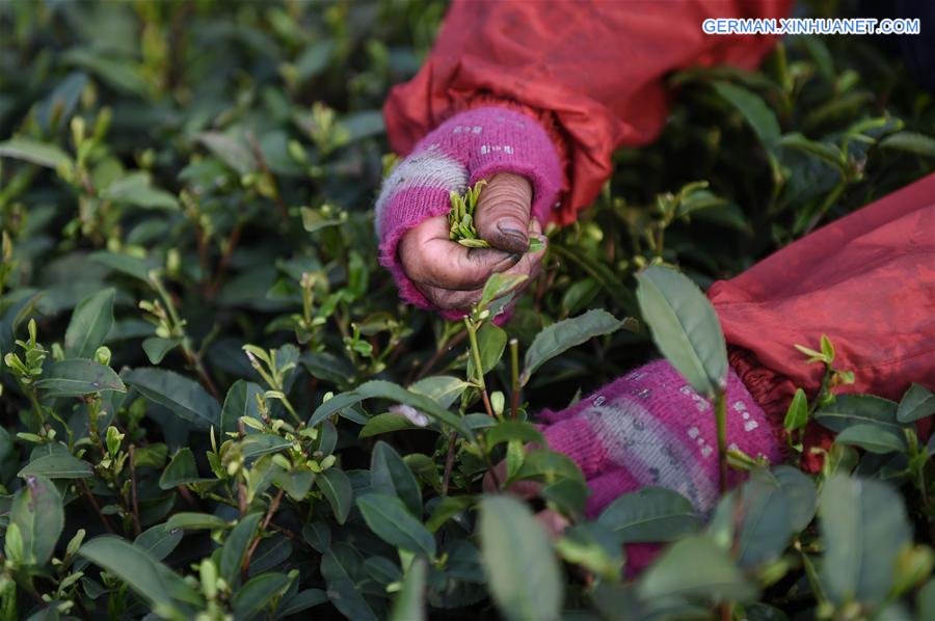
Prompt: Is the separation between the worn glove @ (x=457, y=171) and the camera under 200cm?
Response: yes

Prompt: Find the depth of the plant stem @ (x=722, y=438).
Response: approx. 62.3cm

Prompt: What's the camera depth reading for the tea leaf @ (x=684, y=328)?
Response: approx. 63.4cm

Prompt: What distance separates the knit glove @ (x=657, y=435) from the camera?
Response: approx. 69.0cm

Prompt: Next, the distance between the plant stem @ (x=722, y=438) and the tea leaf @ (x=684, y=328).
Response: approx. 5.3cm

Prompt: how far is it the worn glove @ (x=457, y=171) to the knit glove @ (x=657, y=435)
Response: approx. 18.9cm

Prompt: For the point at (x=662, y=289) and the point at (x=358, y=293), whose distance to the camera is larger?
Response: the point at (x=358, y=293)

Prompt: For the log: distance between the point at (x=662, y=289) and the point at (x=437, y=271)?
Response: approx. 13.9cm

